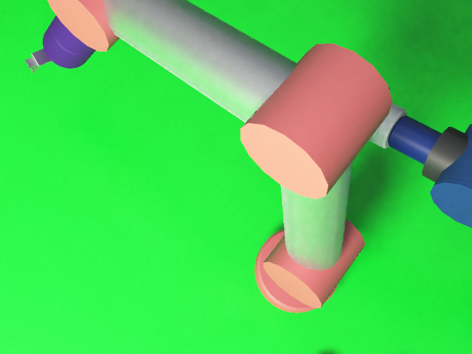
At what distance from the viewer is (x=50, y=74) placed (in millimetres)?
1129

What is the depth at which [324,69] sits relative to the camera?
0.606 m

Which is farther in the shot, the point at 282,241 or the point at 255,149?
the point at 282,241

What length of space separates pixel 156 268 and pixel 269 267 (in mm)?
210

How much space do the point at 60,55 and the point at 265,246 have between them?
17.01 inches

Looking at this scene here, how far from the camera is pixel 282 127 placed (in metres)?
0.579

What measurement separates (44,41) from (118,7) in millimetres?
246

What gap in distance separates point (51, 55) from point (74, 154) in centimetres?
19.6

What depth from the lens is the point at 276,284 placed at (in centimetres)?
102.6

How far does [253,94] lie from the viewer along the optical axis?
63.6cm

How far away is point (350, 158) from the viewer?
61.5cm

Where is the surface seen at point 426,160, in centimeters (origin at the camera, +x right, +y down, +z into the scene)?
(25.6, -2.2, 86.4)

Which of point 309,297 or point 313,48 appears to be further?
point 309,297

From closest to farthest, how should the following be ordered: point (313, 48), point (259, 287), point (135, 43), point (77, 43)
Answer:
1. point (313, 48)
2. point (135, 43)
3. point (77, 43)
4. point (259, 287)

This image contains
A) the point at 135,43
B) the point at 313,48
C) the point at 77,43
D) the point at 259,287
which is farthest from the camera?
the point at 259,287

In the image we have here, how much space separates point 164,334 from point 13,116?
447 mm

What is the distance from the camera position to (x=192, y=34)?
690mm

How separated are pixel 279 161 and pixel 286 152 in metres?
0.028

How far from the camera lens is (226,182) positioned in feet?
3.632

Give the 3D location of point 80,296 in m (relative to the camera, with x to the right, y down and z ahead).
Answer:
(-0.246, 0.189, 1.015)

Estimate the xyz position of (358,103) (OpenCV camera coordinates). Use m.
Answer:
(0.114, -0.068, 0.599)

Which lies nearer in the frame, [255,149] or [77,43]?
[255,149]

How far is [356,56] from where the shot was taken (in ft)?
1.998
